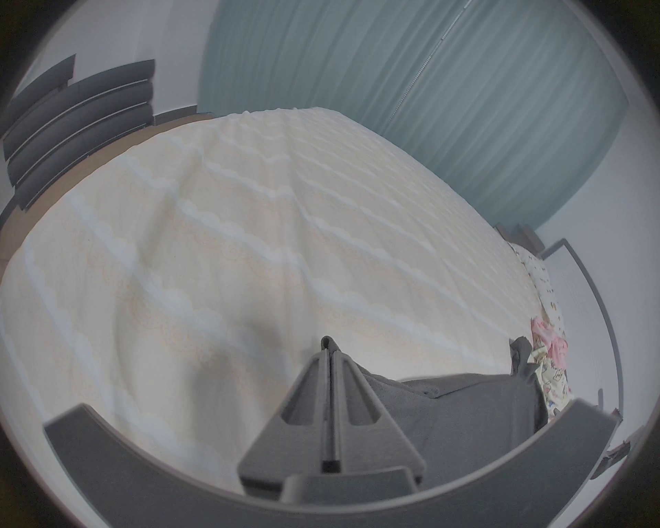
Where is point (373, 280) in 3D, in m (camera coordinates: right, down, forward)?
(0.045, 0.017, 0.180)

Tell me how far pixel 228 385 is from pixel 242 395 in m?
0.01

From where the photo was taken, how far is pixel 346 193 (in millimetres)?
266

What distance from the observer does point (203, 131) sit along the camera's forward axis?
21.1 cm

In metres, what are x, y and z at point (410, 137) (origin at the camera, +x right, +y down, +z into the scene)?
(0.562, -0.866, 1.001)

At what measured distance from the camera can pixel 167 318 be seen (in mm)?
90

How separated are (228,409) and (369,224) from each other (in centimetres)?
24.2

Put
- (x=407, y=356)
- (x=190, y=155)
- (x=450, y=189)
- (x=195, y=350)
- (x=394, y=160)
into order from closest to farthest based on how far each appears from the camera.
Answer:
(x=195, y=350)
(x=407, y=356)
(x=190, y=155)
(x=394, y=160)
(x=450, y=189)

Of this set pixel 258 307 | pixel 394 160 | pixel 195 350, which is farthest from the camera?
pixel 394 160

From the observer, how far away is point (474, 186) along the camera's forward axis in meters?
1.08

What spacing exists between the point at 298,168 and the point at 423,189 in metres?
0.43

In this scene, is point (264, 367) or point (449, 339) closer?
point (264, 367)

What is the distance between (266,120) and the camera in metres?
0.33

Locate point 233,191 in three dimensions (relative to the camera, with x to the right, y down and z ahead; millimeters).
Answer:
(-106, -80, 175)

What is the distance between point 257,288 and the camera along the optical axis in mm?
129

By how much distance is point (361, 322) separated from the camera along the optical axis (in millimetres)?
147

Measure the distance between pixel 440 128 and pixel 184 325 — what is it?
150.0 cm

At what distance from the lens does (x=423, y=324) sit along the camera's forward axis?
17.5cm

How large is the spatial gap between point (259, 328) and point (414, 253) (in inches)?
8.82

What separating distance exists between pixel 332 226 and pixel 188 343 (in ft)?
0.58

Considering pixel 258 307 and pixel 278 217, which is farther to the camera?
pixel 278 217

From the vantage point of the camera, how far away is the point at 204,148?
0.625 ft

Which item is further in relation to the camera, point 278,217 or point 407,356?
point 278,217
